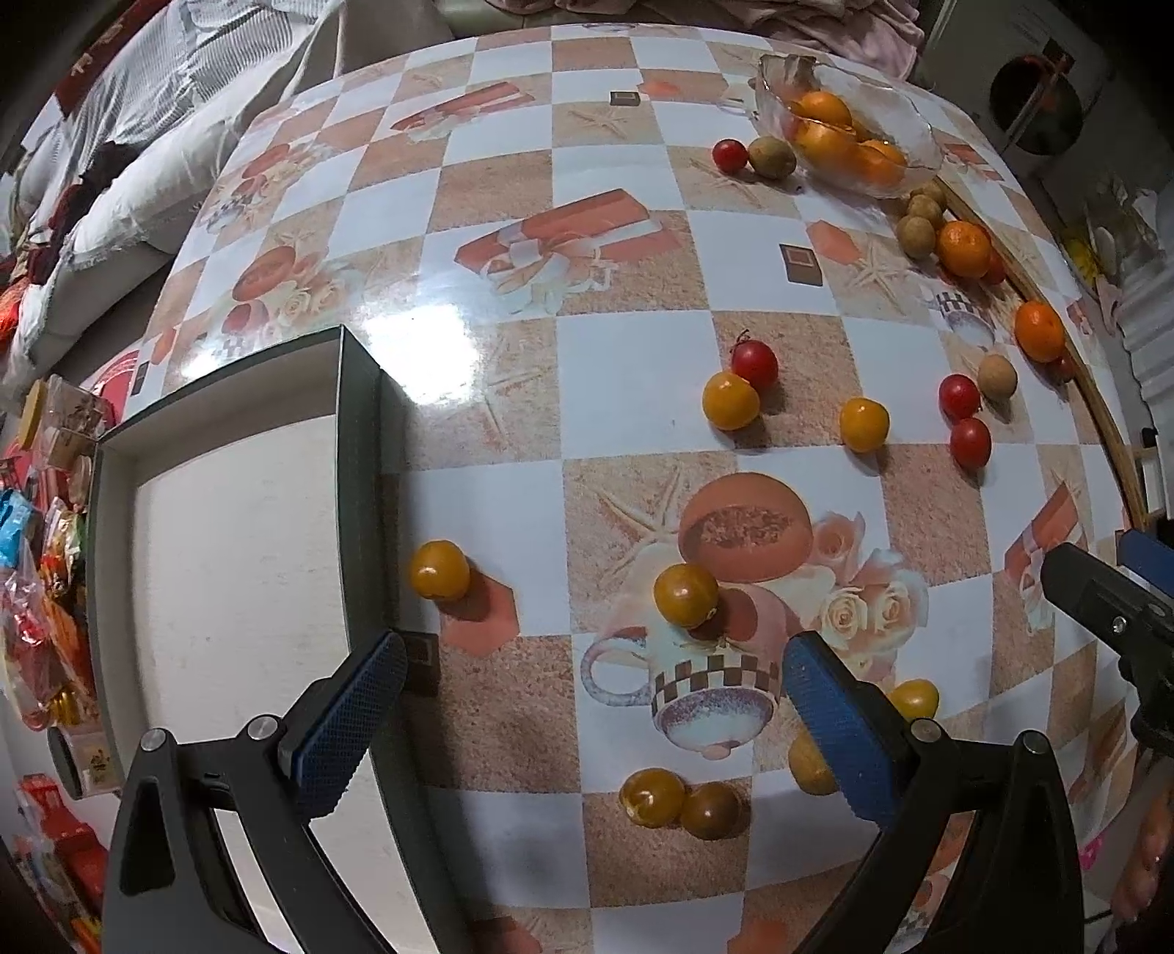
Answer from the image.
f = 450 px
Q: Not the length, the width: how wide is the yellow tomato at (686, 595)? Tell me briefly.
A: The yellow tomato at (686, 595) measures 2.1cm across.
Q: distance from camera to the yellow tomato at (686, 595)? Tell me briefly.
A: The depth of the yellow tomato at (686, 595) is 14.0cm.
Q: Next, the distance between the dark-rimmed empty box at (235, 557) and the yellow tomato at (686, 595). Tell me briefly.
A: distance from the dark-rimmed empty box at (235, 557) to the yellow tomato at (686, 595) is roughly 19.7cm
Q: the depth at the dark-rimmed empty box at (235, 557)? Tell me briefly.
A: Seen from the camera, the dark-rimmed empty box at (235, 557) lies at a depth of 16.2cm.
